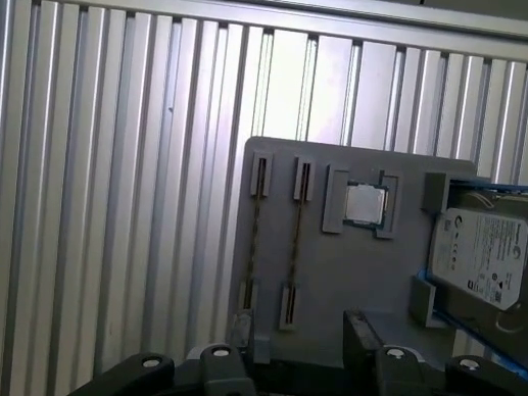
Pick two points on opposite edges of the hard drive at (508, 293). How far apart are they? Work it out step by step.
Real span: about 10.0 cm
Endpoints: (502, 354), (519, 192)
Span in pixels = sqrt((519 - 502)^2 + (354 - 192)^2) = 163 px
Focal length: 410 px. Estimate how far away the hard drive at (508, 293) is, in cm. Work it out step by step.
Distance from the camera = focal length * real span / span in pixels = 410 * 10.0 / 163 = 25.2 cm
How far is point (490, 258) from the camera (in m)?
0.267
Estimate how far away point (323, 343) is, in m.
0.357
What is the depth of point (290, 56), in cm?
34.9
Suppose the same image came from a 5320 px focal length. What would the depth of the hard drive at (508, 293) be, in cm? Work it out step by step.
Distance from the camera = focal length * real span / span in pixels = 5320 * 10.0 / 163 = 326.4 cm
